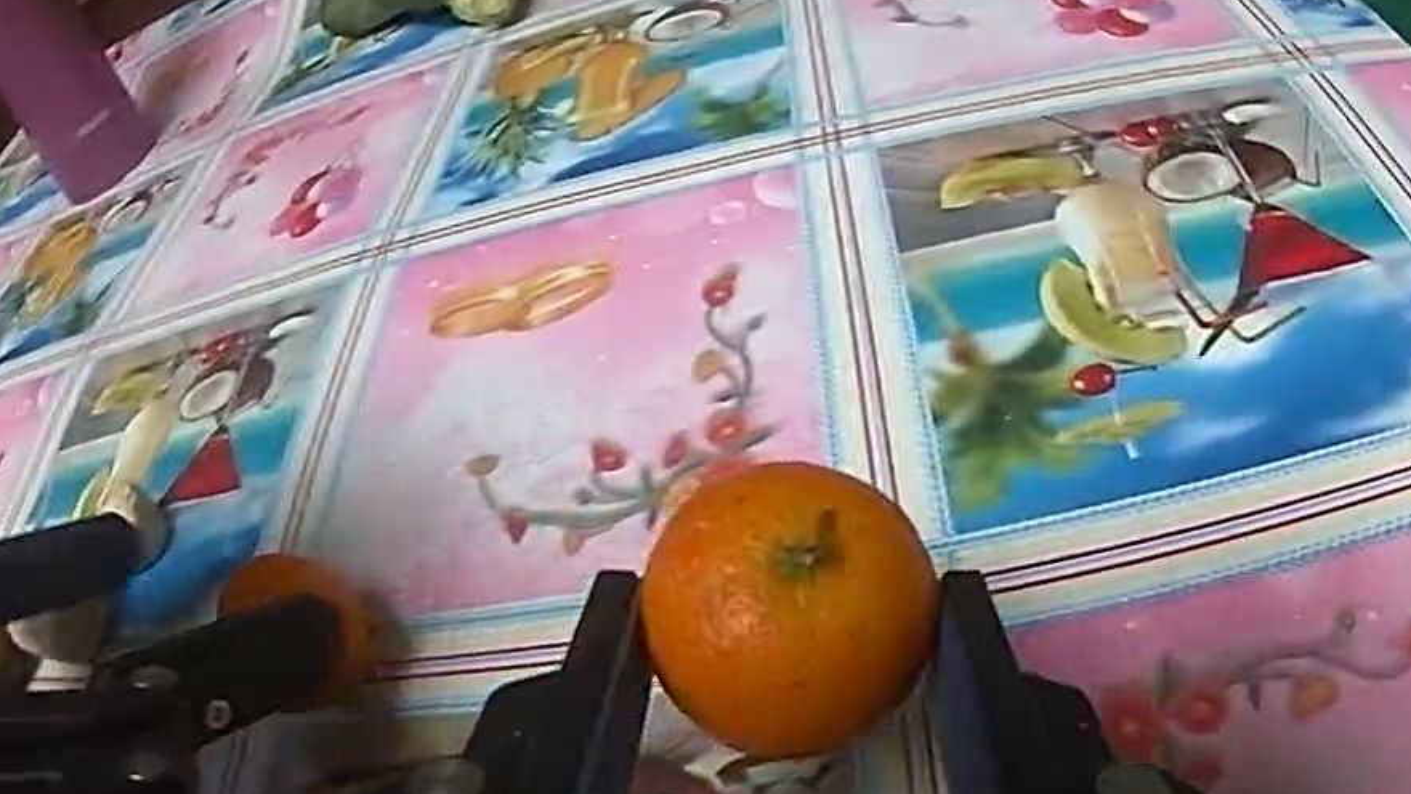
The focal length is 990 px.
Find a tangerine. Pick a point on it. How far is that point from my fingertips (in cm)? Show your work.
Where the fingertips would meet: at (790, 629), depth ≈ 12.9 cm
Tangerine: at (789, 591), depth ≈ 10.1 cm
Ahead = object depth − fingertip depth = 10.1 − 12.9 = -2.8 cm
Right of the fingertips ≈ 0.0 cm
Down from the fingertips ≈ -1.2 cm
Straight-line distance = √(ahead² + right² + down²) = √((-2.8)² + 0.0² + (-1.2)²) = 3.0 cm
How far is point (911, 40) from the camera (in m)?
0.315
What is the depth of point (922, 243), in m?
0.241
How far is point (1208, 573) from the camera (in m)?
0.161
